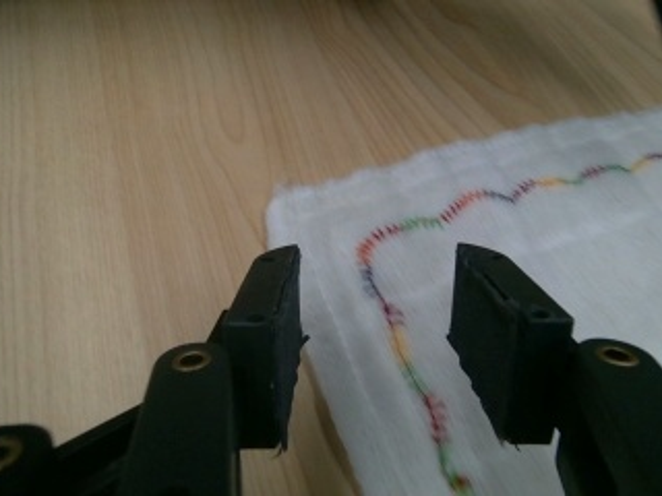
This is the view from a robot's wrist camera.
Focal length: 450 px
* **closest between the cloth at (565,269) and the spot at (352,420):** The spot at (352,420).
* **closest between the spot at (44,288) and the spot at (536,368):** The spot at (536,368).
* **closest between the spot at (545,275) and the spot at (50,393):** The spot at (50,393).
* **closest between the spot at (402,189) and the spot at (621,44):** The spot at (402,189).
